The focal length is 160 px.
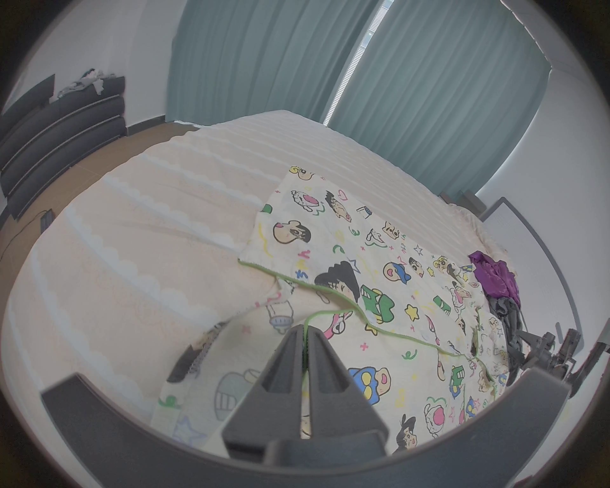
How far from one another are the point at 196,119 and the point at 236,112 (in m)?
0.479

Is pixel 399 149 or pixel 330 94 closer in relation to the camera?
pixel 330 94

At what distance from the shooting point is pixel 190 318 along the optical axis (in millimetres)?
100

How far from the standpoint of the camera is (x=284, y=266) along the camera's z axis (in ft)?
0.504

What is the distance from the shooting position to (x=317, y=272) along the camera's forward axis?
15.4 cm

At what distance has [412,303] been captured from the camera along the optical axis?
0.190 meters

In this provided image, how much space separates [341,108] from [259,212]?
1347 mm

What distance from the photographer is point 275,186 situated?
0.807ft

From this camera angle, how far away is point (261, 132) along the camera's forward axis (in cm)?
41.5

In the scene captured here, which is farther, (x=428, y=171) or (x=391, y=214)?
(x=428, y=171)

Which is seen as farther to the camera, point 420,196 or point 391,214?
point 420,196

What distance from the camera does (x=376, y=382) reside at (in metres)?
0.112

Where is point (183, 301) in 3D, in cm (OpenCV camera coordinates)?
(-9.3, 4.5, 10.5)

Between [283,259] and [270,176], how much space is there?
0.171 metres

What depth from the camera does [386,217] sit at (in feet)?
1.083

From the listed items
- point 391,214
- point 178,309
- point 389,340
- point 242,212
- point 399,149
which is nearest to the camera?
point 178,309

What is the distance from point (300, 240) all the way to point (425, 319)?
0.657ft

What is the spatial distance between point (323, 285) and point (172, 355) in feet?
0.428

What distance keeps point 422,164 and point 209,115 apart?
2052 millimetres

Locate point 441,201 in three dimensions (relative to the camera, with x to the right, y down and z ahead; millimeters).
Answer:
(1043, -319, 994)

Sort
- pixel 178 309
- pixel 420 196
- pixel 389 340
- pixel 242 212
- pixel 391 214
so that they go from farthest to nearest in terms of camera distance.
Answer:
pixel 420 196
pixel 391 214
pixel 242 212
pixel 389 340
pixel 178 309

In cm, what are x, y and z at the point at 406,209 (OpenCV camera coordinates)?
(30.1, -9.9, 43.0)

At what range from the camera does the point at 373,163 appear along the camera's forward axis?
0.656 m
